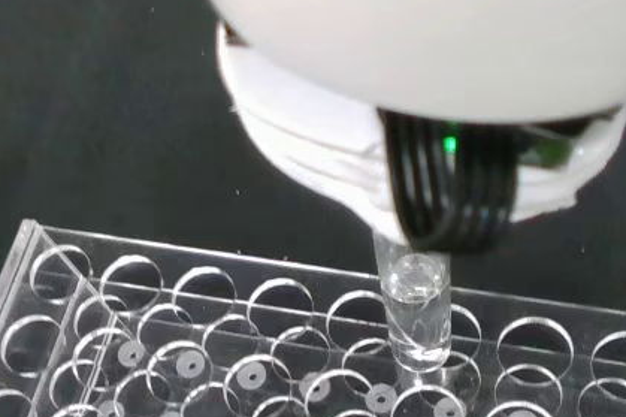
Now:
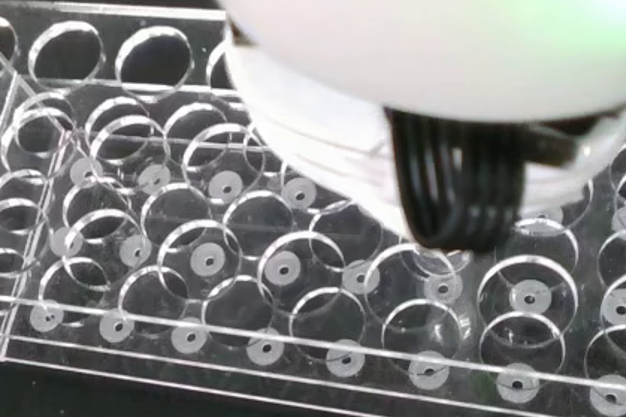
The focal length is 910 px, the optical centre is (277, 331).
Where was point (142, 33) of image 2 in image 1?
[195, 271]
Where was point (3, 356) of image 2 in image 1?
out of view
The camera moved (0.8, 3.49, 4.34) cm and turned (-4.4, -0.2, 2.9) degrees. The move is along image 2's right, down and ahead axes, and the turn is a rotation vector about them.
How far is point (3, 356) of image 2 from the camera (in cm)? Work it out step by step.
In image 1: out of view, so can't triangulate
Estimated depth ≈ 28.2 cm
